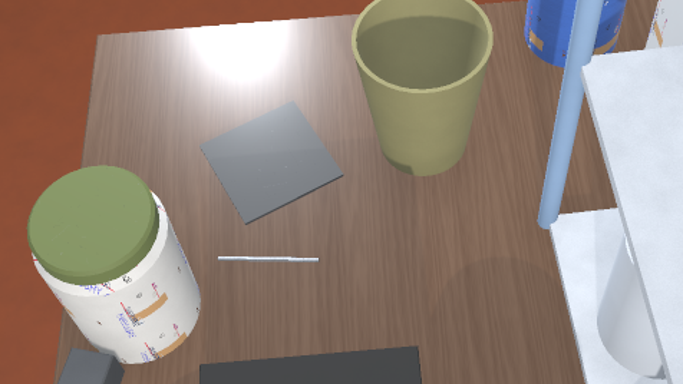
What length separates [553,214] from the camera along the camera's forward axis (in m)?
0.657

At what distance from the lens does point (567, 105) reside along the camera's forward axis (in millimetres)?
556

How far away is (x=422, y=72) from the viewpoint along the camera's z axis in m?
0.707

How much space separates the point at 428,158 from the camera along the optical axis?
68.0cm

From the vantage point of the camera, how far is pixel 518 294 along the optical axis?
25.57 inches

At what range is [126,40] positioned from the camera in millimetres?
796

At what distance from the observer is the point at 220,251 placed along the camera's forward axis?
0.685 m
